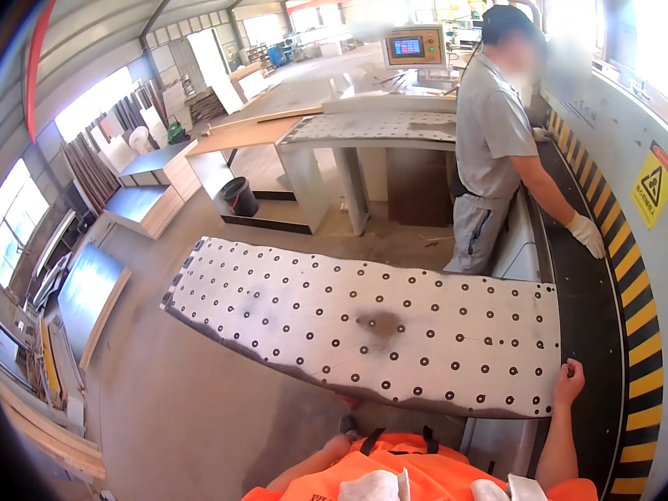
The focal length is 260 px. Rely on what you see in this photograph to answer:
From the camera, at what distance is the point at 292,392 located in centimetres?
151.7

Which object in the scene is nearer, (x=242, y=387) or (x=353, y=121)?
(x=353, y=121)

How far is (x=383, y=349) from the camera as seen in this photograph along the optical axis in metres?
0.599

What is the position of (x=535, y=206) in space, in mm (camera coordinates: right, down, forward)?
(791, -169, 768)

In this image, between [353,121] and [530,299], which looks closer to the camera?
[530,299]

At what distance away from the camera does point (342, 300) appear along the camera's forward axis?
2.364ft

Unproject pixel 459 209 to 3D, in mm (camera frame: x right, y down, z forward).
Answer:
(568, -187, 1055)

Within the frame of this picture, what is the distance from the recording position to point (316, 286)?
0.772 metres

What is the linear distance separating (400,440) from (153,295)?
2.613 metres

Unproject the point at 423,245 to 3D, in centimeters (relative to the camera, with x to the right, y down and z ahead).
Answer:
(72.3, -4.0, 198.8)

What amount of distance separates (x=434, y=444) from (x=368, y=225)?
1875mm

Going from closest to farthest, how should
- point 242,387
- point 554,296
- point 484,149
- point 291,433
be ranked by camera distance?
1. point 554,296
2. point 484,149
3. point 291,433
4. point 242,387

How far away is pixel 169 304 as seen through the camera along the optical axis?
2.918ft

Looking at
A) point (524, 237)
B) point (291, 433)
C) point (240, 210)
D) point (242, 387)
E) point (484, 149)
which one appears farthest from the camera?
point (240, 210)

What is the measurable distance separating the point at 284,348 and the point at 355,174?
1.475 m

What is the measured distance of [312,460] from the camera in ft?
1.470

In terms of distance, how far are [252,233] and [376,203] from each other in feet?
4.077

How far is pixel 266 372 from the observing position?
1.634 metres

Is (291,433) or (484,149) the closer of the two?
(484,149)

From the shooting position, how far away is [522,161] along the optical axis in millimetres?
600

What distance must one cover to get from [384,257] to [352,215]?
1.367ft

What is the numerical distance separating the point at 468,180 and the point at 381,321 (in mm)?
698

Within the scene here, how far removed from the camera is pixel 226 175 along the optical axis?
2601 mm
